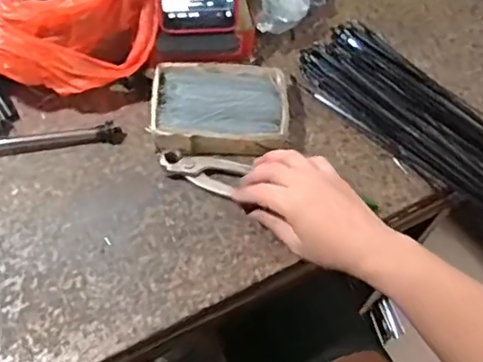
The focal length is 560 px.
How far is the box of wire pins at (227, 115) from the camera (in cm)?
55.0
